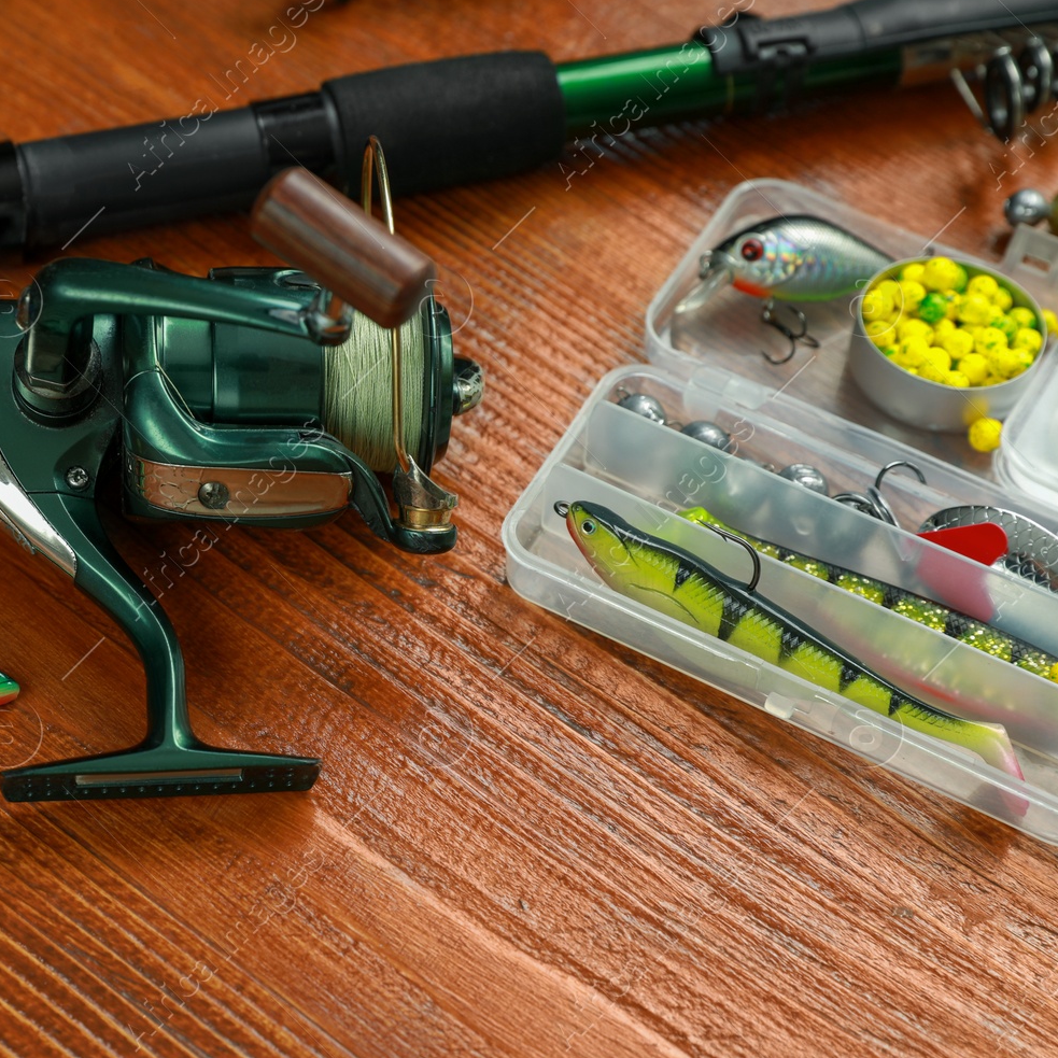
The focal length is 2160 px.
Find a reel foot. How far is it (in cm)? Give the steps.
Position in the image: (160, 775)
Edges: (2, 781), (322, 769)
Span in pixels = √((322 − 2)² + (781 − 769)²) = 320 px
Physical span ≈ 6.3 cm
Distance from the camera = focal length × physical span / span in pixels = 2160 × 6.3 / 320 = 42.5 cm
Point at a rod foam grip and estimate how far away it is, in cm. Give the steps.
Position in the image: (451, 118)
Edges: (339, 129), (563, 109)
Span in pixels = √((563 − 339)² + (129 − 109)²) = 225 px
Physical span ≈ 5.3 cm
Distance from the camera = focal length × physical span / span in pixels = 2160 × 5.3 / 225 = 50.9 cm
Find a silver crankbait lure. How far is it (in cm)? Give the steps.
Position in the image: (787, 269)
Edges: (677, 304), (889, 255)
Span in pixels = √((889 − 677)² + (304 − 255)²) = 218 px
Physical span ≈ 4.9 cm
Distance from the camera = focal length × physical span / span in pixels = 2160 × 4.9 / 218 = 48.6 cm
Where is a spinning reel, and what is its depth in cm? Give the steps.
Position in the image: (187, 428)
Edges: (12, 532), (431, 279)
Span in pixels = √((431 − 12)² + (532 − 279)²) = 489 px
Physical span ≈ 9.8 cm
Distance from the camera = focal length × physical span / span in pixels = 2160 × 9.8 / 489 = 43.3 cm
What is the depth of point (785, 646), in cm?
43.8
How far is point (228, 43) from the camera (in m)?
0.54
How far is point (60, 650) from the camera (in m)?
0.45
